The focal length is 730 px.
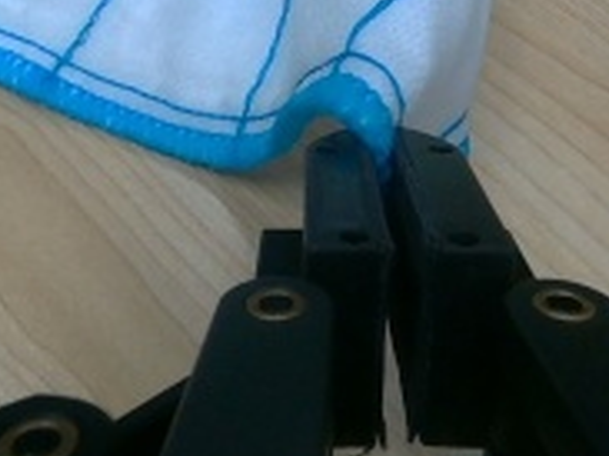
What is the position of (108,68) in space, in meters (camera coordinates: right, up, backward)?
(-0.044, 0.036, -0.160)

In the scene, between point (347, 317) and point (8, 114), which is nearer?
point (347, 317)

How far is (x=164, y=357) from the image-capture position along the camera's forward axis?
0.136 m

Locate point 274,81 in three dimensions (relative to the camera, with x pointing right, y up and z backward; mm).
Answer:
(-7, 32, -158)

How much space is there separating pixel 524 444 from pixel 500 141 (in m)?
0.105

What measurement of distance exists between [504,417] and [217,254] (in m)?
0.079

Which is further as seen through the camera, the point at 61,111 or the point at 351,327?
the point at 61,111

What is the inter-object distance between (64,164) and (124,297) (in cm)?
3.3

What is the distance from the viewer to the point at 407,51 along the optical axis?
0.117m

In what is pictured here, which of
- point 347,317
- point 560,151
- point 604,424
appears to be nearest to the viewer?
point 604,424

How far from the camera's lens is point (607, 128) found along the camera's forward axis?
0.565 ft

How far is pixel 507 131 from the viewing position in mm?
168

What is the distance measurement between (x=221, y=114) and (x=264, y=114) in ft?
0.033

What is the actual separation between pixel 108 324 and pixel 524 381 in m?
0.089

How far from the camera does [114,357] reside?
0.441 feet

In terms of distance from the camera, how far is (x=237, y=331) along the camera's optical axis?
6.9 centimetres

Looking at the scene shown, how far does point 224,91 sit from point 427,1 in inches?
2.18

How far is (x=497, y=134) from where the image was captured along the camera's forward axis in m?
0.167

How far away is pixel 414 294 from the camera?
81 millimetres

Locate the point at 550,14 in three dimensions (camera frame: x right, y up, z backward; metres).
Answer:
(0.065, 0.056, -0.187)

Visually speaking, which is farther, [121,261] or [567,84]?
[567,84]

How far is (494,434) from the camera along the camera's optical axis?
3.16 inches

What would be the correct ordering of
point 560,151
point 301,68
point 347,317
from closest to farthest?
point 347,317 < point 301,68 < point 560,151
